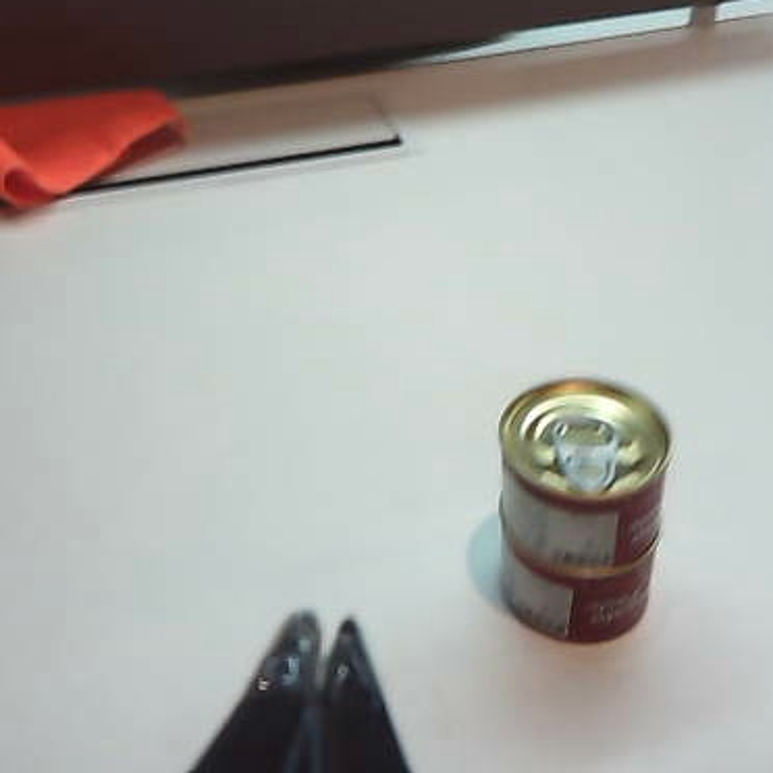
The gold lid seen at (580, 439), left of the hand or right of it?
[1] right
[2] left

1

From the tips of the fingers, how far forward along the approach axis is the gold lid seen at (580, 439)?
[1] 11.5 inches
[2] 4.2 inches
[3] 6.9 inches

3

